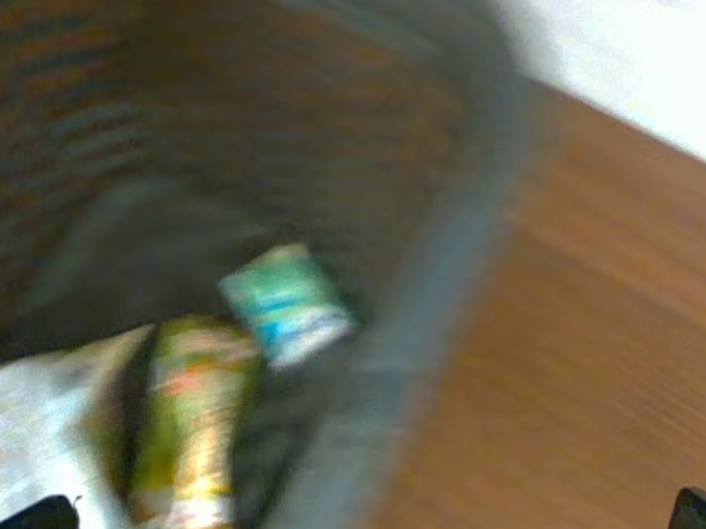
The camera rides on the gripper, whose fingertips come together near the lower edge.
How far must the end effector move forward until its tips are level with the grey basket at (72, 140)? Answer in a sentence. The gripper's remaining advance to be level with the grey basket is 36.3 cm.
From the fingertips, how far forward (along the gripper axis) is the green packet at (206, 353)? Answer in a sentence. Measured along the approach axis, the fingertips are short of the green packet at (206, 353) by 25.8 cm.
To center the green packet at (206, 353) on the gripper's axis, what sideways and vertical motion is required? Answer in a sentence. The alignment correction needed for the green packet at (206, 353) in the gripper's own frame is 10.9 cm to the left and 11.6 cm down.
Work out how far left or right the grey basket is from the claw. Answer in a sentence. The left/right gap between the gripper fingers and the grey basket measures 21.9 cm to the left.
